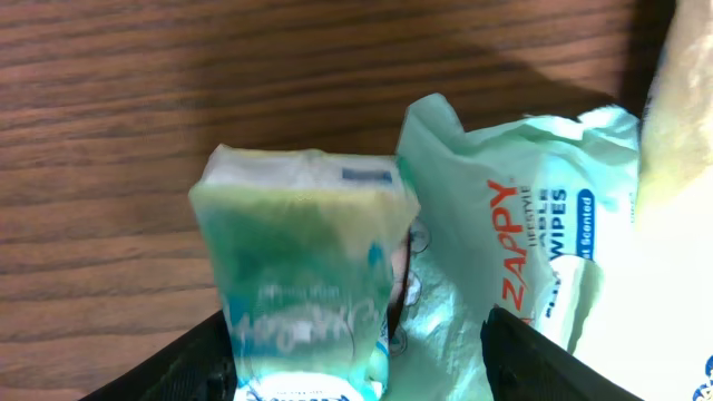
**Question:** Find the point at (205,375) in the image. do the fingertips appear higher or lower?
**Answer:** Higher.

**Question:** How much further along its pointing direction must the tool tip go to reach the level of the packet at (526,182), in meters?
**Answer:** 0.012m forward.

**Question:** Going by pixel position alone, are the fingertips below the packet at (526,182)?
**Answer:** Yes.

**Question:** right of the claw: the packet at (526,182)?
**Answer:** Yes

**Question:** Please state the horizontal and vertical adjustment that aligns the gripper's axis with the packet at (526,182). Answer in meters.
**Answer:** 0.043m right; 0.037m up.

